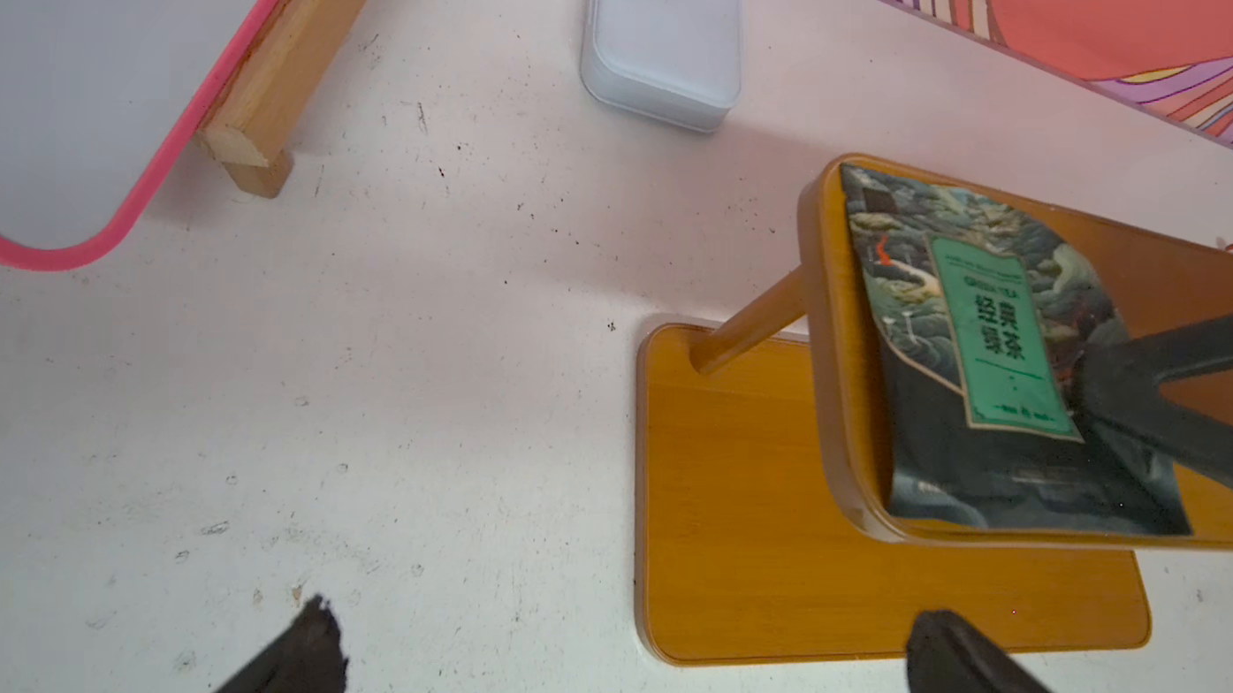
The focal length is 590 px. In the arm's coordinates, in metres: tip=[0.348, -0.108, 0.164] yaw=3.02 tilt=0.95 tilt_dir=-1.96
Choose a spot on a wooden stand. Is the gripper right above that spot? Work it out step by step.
Wooden stand: at (247, 125)
Spot straight below the gripper: (490, 620)
Gap right in the picture ≈ -0.103 m
Gap up in the picture ≈ 0.142 m
Picture right, in the arm's axes = (cos(yaw), sin(yaw)) = (cos(3.02), sin(3.02)) = (-0.993, 0.121)
Picture up, in the arm's axes = (-sin(yaw), cos(yaw)) = (-0.121, -0.993)
Move = gap right · picture right + gap up · picture up = -0.103 · (-0.993, 0.121) + 0.142 · (-0.121, -0.993) = (0.085, -0.153) m
Goal = tip + move = (0.348, -0.108) + (0.085, -0.153) = (0.433, -0.261) m
Distance to move = √(0.085² + (-0.153)²) = 0.175 m
Lined up (within 0.02 m)? 0.175 ≥ 0.02, so no
